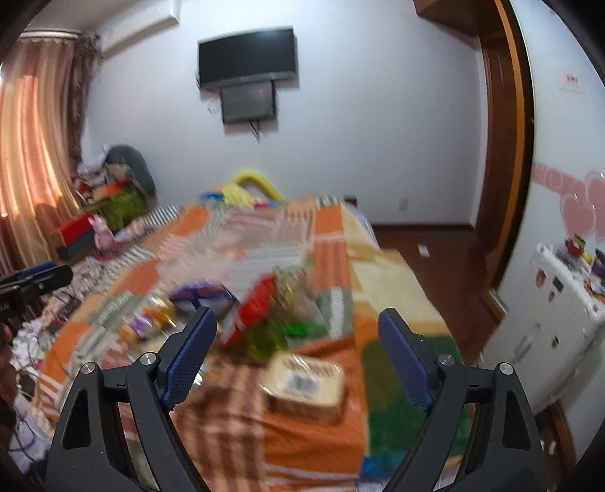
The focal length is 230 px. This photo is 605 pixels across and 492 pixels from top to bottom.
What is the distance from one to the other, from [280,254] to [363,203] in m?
1.451

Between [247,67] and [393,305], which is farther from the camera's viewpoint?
[247,67]

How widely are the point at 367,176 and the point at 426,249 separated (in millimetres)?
719

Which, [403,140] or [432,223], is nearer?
[403,140]

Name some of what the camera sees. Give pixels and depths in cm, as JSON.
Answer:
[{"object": "wrapped cake block", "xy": [305, 384], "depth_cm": 18.2}]

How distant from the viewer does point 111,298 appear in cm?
39.9

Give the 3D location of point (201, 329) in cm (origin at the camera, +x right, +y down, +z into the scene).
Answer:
(-4.1, 3.4, 9.3)

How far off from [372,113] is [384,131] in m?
0.159

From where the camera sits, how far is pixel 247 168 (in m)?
1.641

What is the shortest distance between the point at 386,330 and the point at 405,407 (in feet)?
0.484

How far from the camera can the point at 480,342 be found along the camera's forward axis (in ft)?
2.619

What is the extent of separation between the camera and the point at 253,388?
0.686 ft

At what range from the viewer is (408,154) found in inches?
60.87

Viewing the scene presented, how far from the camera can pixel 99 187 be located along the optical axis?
47.90 inches

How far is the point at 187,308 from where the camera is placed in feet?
0.899

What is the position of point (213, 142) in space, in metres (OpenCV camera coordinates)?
(-0.608, -0.816, 1.534)

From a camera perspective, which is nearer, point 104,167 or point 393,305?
point 393,305

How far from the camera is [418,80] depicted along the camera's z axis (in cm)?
123.6
